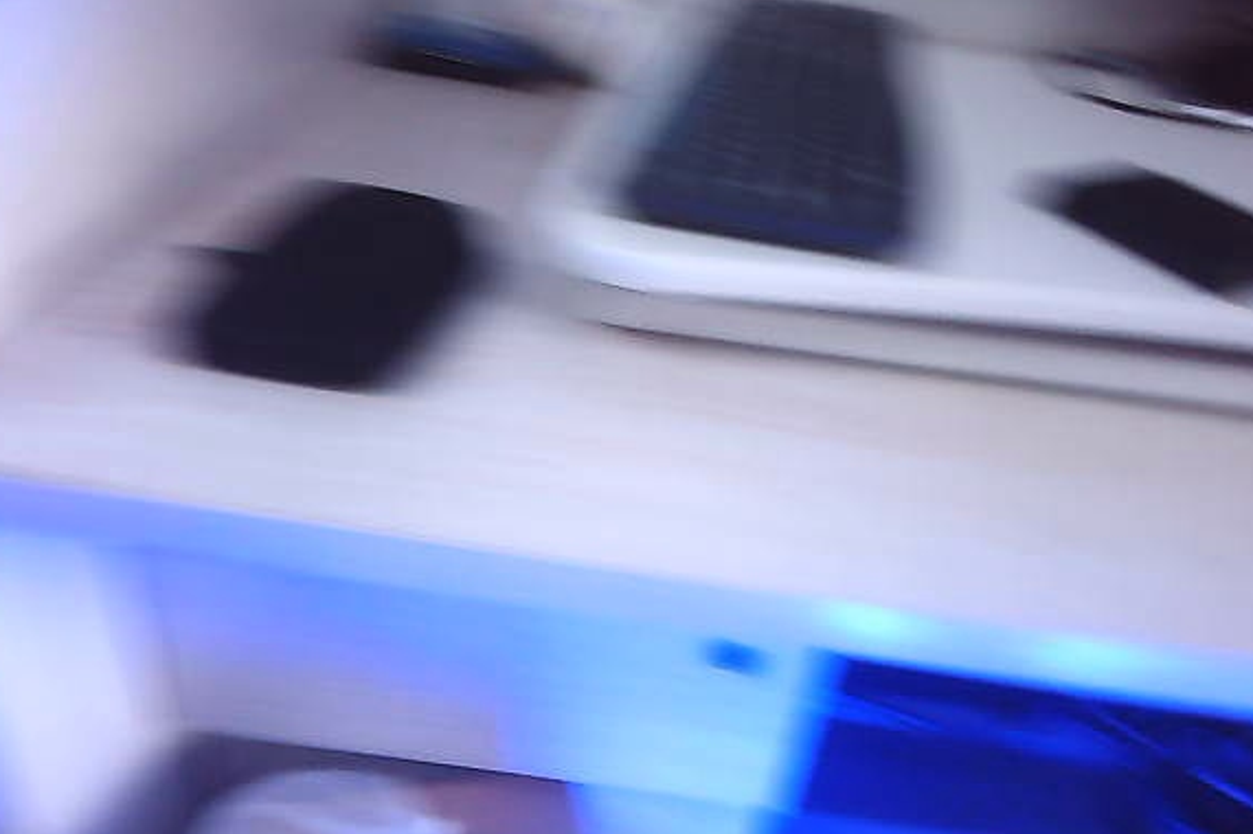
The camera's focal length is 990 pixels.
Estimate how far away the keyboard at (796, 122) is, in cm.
50.6
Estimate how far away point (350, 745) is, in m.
0.65
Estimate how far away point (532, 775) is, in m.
0.66
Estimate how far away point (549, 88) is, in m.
0.77
